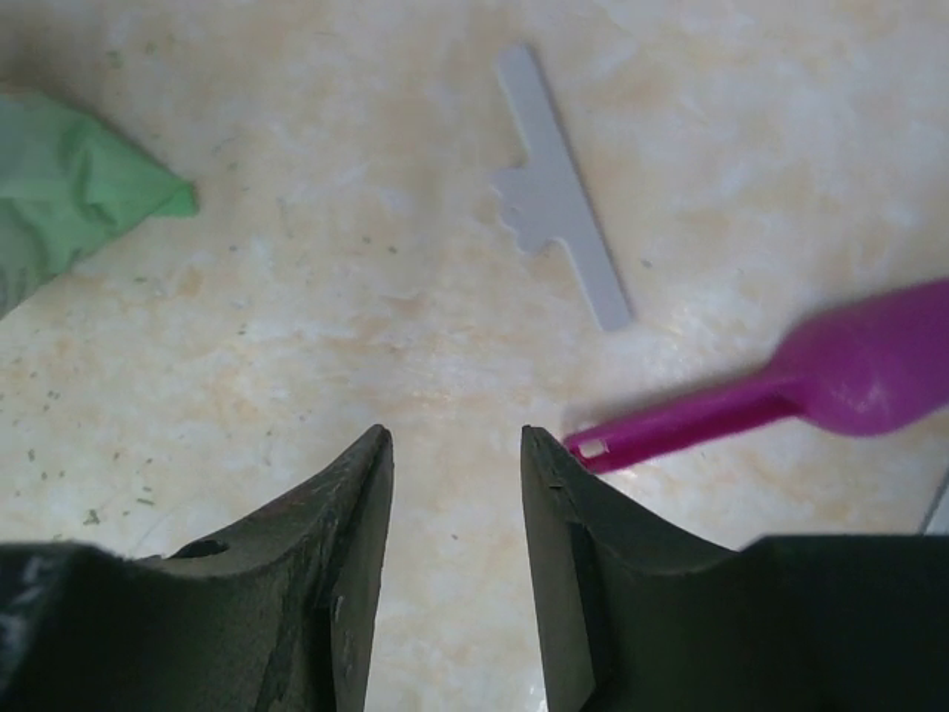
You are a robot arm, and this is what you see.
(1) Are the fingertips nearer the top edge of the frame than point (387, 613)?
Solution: yes
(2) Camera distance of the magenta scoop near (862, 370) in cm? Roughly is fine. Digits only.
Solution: 25
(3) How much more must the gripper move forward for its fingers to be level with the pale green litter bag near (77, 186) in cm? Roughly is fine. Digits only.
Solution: 19
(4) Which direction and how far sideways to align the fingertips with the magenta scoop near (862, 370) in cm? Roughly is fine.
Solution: right by 17
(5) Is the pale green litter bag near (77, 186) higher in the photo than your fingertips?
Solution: yes
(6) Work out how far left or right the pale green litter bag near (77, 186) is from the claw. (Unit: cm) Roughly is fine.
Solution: left by 21
